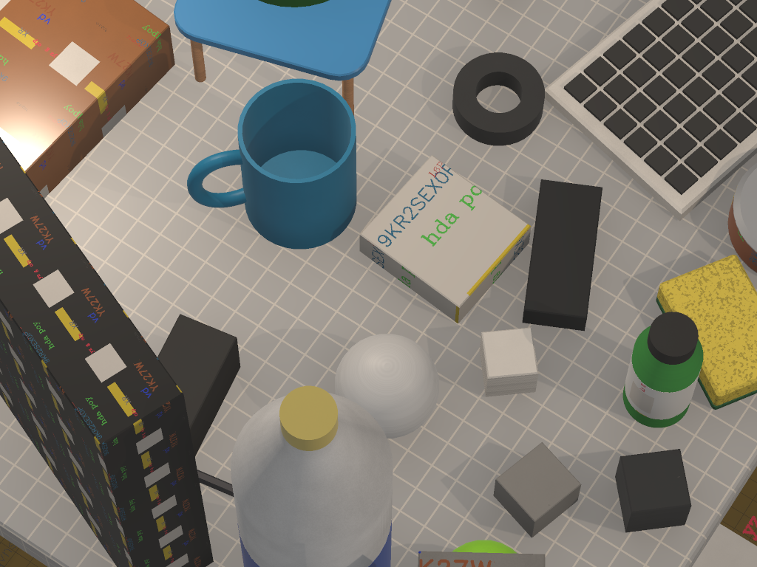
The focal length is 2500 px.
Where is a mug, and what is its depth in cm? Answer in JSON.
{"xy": [290, 148], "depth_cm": 168.9}
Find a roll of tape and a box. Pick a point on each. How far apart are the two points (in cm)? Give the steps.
Roll of tape: pixel (506, 76), depth ≈ 170.6 cm
Box: pixel (562, 255), depth ≈ 164.2 cm
Offset across the image ≈ 12.7 cm
Depth offset = 170.6 − 164.2 = 6.4 cm
Straight-line distance = √(offset across the image² + depth offset²) = √(12.7² + 6.4²) = 14.2 cm
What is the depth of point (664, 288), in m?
1.628
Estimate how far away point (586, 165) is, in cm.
169.4
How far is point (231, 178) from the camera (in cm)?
168.9
